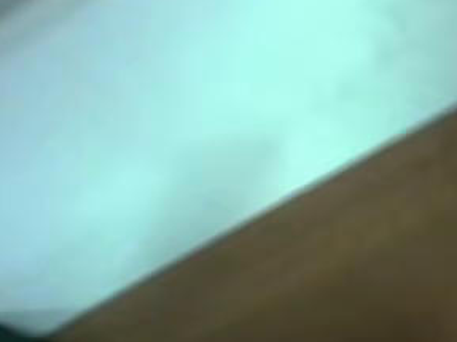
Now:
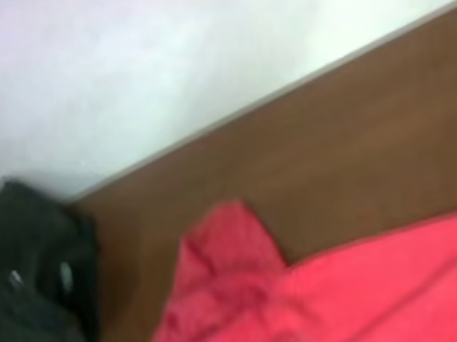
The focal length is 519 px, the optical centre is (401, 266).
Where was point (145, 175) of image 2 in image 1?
[119, 307]
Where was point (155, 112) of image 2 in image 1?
[129, 248]
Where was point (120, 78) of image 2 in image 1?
[98, 222]
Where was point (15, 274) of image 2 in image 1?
out of view
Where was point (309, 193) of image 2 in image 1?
[274, 311]
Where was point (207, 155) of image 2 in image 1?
[178, 283]
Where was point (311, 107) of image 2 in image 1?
[272, 234]
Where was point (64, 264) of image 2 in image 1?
out of view
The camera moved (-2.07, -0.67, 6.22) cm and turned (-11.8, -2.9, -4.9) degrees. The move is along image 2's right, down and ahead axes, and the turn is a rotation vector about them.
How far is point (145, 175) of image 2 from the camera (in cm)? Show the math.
In image 1: (119, 307)
Lens distortion: small
Without the rotation = (119, 307) rotated by (11.8, 2.9, 4.9) degrees = (152, 177)
Disparity in x = 152 - 145 = 7 px, too small to triangulate
Depth ≈ 77.4 cm
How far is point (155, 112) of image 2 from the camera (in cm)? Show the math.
In image 1: (129, 248)
Lens distortion: small
Without the rotation = (129, 248) rotated by (11.8, 2.9, 4.9) degrees = (160, 118)
Disparity in y = 118 - 112 = 6 px, too small to triangulate
Depth ≈ 69.6 cm
